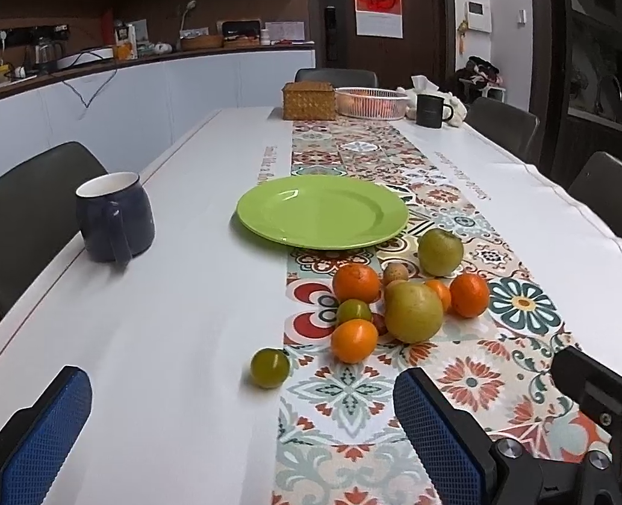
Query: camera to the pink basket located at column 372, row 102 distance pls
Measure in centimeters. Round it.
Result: 107 centimeters
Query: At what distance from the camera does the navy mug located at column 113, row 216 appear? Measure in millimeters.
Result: 337 millimeters
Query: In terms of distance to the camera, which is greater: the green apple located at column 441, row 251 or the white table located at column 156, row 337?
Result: The green apple
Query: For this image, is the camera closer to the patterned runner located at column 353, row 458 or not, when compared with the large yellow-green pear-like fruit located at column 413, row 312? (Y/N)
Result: Y
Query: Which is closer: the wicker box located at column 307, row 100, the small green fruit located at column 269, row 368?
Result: The small green fruit
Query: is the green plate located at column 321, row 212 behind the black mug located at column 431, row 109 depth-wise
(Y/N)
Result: N
